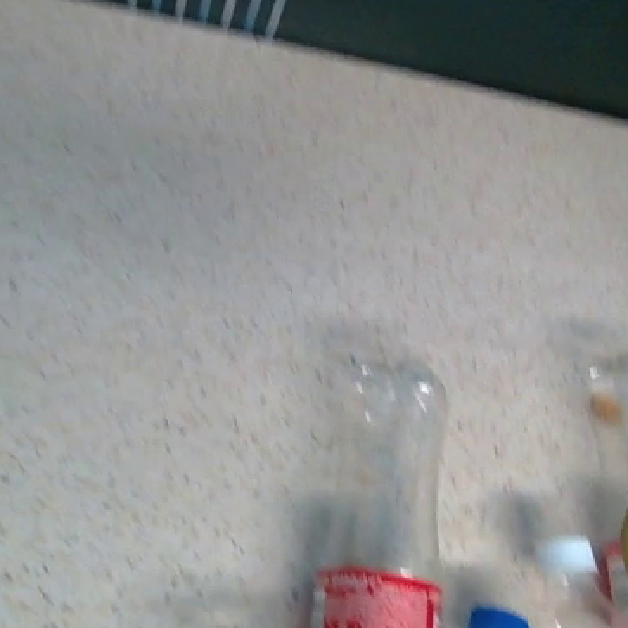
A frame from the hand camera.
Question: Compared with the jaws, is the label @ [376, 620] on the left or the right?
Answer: right

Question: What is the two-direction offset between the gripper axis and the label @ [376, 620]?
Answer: 4.0 cm to the right, 20.5 cm down

